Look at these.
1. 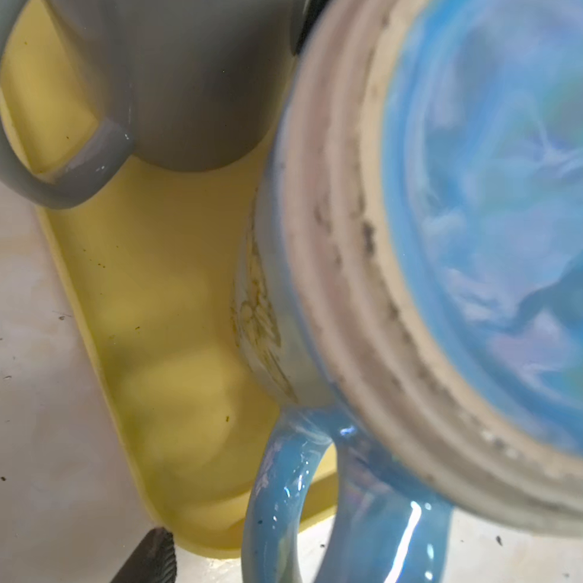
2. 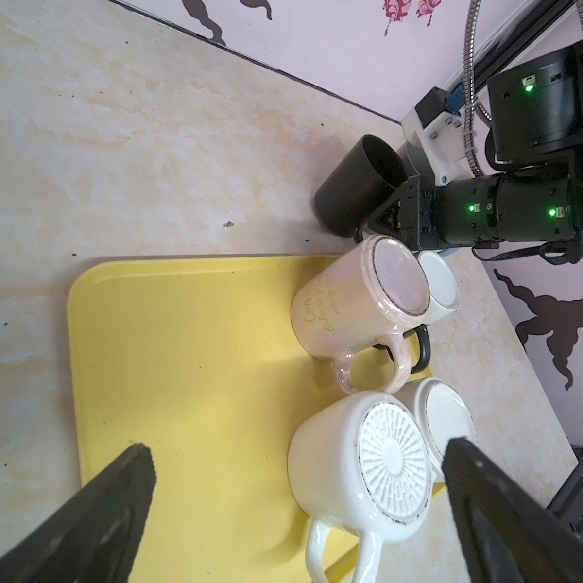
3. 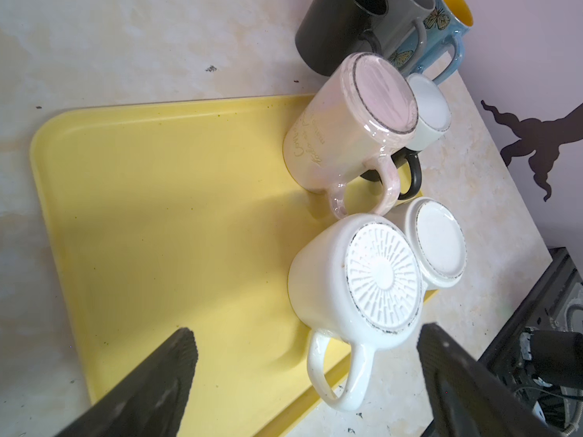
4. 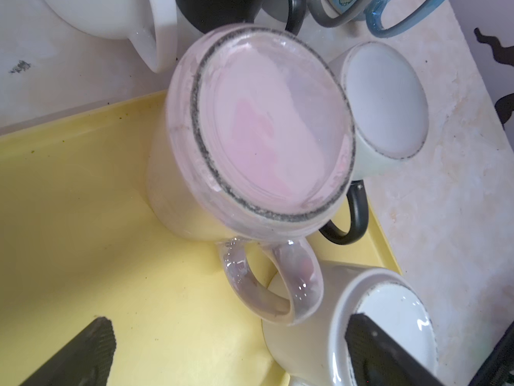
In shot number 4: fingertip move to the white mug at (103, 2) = 79 mm left / 112 mm up / 137 mm forward
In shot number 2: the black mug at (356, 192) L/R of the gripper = right
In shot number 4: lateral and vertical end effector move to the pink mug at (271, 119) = 17 mm right / 65 mm up
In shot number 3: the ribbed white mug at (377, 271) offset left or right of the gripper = 54 mm right
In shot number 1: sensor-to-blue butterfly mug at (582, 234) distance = 52 mm
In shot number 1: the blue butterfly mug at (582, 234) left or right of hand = right
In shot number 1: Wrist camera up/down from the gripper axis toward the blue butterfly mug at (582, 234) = up
